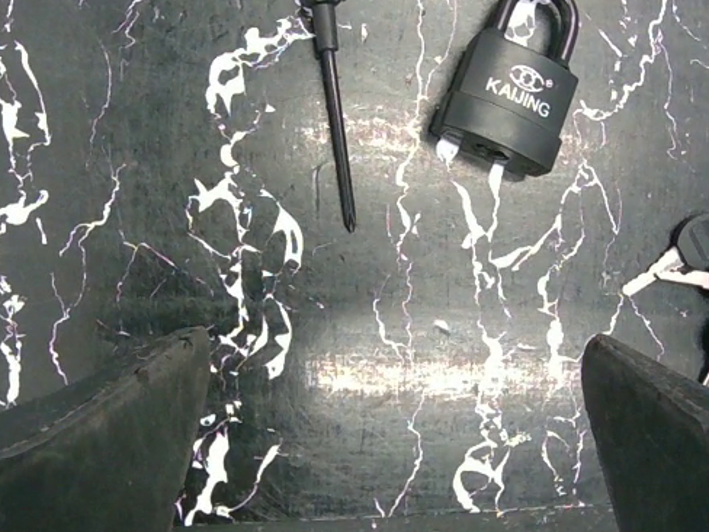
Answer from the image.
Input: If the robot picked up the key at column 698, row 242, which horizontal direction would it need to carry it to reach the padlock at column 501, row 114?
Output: left
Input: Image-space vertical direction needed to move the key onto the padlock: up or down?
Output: up
